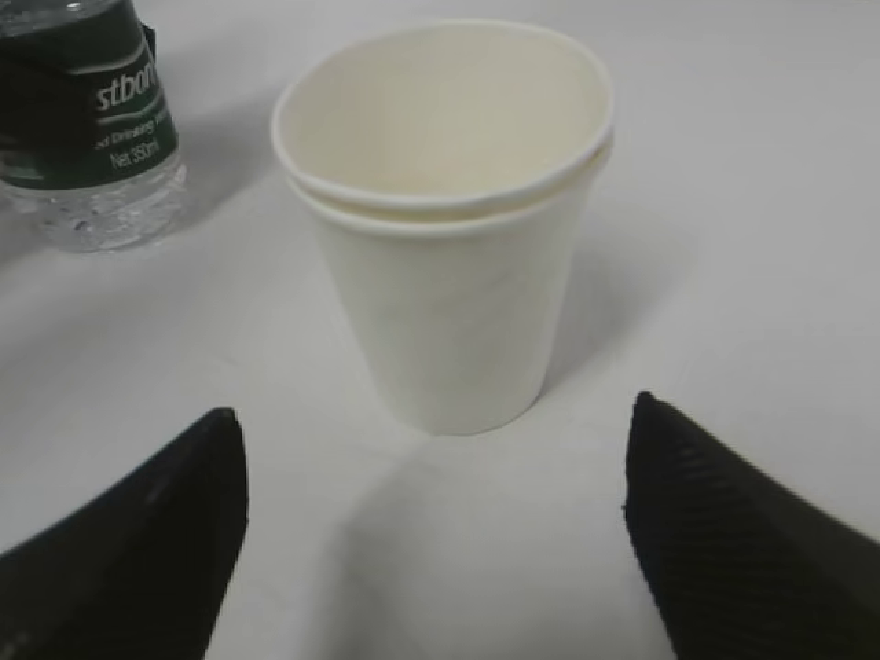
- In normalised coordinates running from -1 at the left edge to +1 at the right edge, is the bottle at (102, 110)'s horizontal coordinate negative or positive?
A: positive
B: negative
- B: negative
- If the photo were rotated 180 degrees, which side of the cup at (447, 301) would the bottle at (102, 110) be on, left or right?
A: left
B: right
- B: right
